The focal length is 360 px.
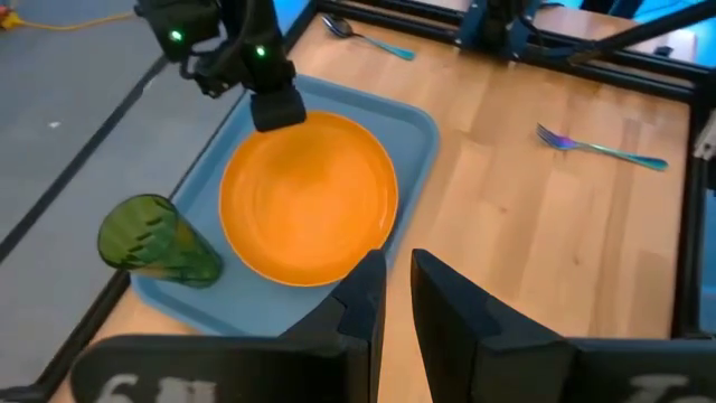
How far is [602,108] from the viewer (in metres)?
0.62

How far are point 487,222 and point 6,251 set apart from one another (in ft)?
6.65

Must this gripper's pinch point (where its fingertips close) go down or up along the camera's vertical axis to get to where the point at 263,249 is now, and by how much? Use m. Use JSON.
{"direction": "down", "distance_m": 0.044}

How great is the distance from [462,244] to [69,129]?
2.14m

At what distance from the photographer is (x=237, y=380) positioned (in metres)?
0.04

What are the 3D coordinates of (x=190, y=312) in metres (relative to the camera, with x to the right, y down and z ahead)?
(-0.238, 0.151, 0.504)

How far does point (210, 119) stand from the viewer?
1.80 meters

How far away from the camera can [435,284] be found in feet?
0.26

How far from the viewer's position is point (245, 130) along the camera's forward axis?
2.107 feet

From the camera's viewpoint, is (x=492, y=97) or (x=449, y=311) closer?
(x=449, y=311)

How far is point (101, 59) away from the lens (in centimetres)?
203.5

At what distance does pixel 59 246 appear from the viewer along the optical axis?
1.55 meters

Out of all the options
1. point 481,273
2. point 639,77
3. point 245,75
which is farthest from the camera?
point 639,77

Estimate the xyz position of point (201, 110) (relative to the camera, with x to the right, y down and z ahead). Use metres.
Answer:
(-0.808, -0.482, 1.829)

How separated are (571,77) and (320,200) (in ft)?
1.67

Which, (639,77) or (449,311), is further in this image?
(639,77)

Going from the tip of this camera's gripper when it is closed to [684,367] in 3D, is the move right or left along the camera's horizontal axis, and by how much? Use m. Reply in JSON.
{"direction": "right", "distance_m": 0.021}

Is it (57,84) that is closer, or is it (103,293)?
(103,293)

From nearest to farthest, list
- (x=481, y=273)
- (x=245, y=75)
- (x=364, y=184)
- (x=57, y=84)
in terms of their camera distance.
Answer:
(x=245, y=75) < (x=481, y=273) < (x=364, y=184) < (x=57, y=84)

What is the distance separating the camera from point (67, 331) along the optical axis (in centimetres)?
139.2

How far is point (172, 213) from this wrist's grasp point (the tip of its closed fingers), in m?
0.41

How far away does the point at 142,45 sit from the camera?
206.3 centimetres

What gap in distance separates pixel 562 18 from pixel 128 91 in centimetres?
205.4

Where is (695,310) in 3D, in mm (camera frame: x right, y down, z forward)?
(431, 136, 463)

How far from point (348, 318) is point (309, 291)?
465mm

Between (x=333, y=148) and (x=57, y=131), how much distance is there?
6.553 ft

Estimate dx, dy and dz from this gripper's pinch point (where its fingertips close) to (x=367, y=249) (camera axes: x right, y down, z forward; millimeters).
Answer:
(-1, 43, 401)
